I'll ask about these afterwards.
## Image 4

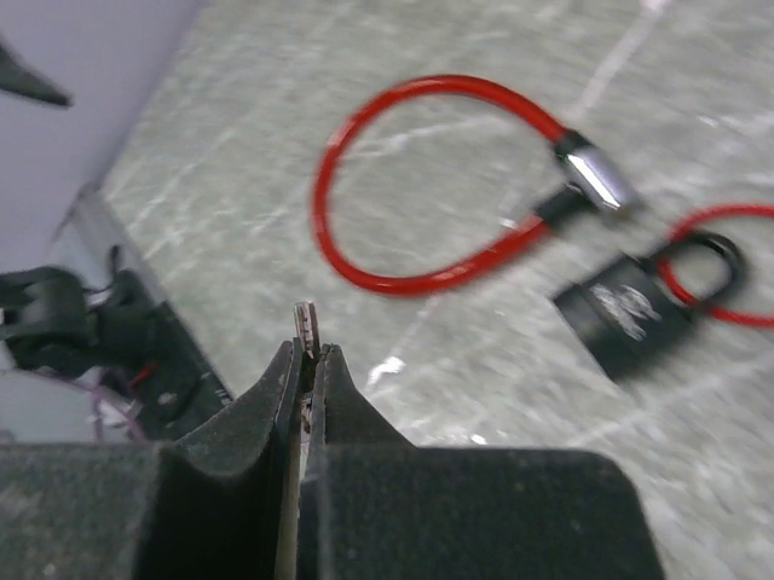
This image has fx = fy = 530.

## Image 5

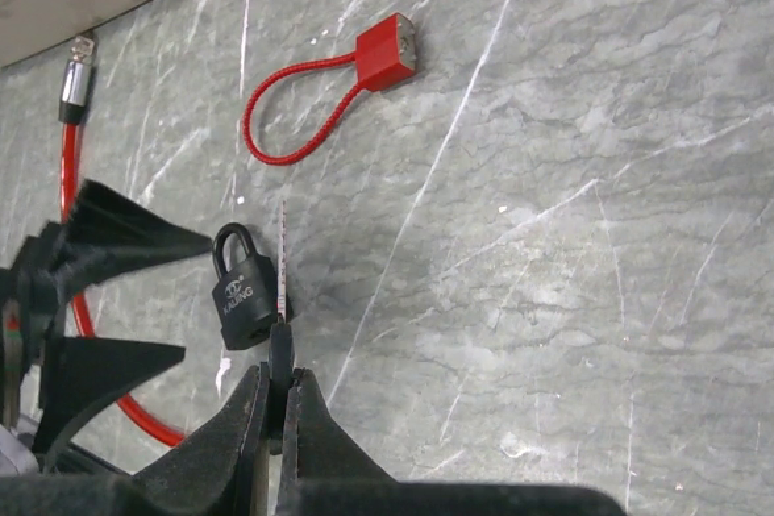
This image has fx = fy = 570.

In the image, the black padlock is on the left.
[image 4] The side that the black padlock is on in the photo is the right.
